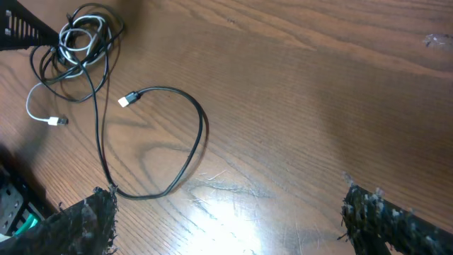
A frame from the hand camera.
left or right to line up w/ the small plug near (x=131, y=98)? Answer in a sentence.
I'm going with left.
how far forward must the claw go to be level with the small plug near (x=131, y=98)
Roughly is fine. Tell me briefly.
28 centimetres from the fingertips.
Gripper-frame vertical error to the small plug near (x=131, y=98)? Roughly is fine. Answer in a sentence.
Go 4 centimetres down.
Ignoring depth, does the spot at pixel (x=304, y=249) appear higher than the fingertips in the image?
No.
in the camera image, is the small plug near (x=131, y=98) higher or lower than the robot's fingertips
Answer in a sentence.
The small plug near (x=131, y=98) is higher in the camera image.
